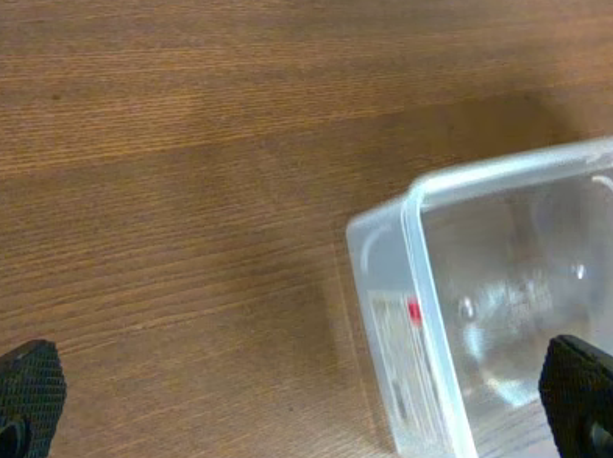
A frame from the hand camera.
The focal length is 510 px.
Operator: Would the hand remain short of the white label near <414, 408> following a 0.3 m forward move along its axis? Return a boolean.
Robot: false
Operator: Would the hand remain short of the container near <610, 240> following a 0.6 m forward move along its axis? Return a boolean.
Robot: false
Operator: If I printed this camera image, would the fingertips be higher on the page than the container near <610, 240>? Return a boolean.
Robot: False.
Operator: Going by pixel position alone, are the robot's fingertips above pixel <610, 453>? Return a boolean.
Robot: True.
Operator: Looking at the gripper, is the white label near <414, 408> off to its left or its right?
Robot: Looks like right.
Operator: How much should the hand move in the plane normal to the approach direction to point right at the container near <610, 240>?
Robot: You'd move 25.6 cm right and 15.5 cm down.
